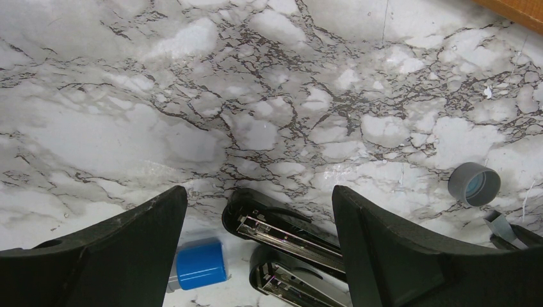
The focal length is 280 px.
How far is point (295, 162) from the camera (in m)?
0.20
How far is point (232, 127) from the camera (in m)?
0.18
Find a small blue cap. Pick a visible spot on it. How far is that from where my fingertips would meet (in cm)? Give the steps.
Where the fingertips would meet: pixel (260, 191), depth ≈ 14.9 cm
Small blue cap: pixel (200, 261), depth ≈ 18.8 cm
Forward = object depth - fingertip depth = 18.8 - 14.9 = 3.9 cm
Right of the fingertips ≈ -4.3 cm
Down from the fingertips ≈ 5.3 cm
Total distance = sqrt(forward^2 + right^2 + down^2) = sqrt(3.9^2 + (-4.3)^2 + 5.3^2) = 7.9 cm
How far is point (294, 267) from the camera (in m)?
0.20
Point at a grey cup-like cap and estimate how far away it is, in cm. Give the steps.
Location: (474, 180)
Opposite edges: (451, 175), (497, 194)
Apparent size = sqrt((497 - 451)^2 + (194 - 175)^2) = 50 px
Physical size ≈ 3.7 cm
Depth = focal length * physical size / apparent size = 280 * 3.7 / 50 = 20.7 cm
